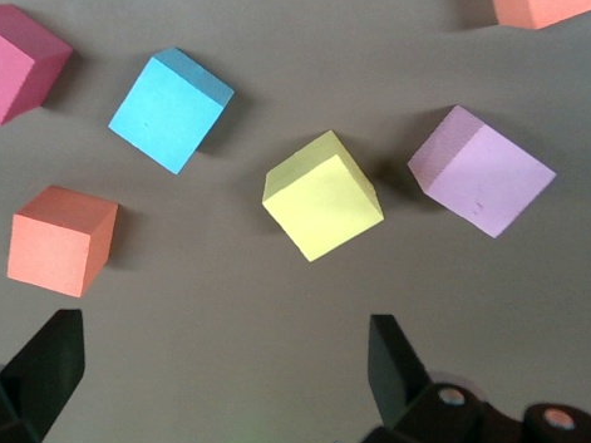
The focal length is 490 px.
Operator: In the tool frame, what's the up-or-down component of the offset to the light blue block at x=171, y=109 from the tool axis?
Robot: 78 mm up
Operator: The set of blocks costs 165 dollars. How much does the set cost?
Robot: The set costs 165 dollars.
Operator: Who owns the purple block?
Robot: I can't tell from the photo who owns it.
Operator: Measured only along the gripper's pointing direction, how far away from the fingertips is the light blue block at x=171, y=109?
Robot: 174 mm
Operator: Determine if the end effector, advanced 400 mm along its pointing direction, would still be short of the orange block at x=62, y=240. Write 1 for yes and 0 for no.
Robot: 0
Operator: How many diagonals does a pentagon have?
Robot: A pentagon has five diagonals.
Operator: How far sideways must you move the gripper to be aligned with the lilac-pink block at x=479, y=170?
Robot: 160 mm to the right
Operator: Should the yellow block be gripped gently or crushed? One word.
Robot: Gently
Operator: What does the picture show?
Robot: Several colored blocks lie scattered on a gray surface, with dark gripper fingers at the bottom edge.
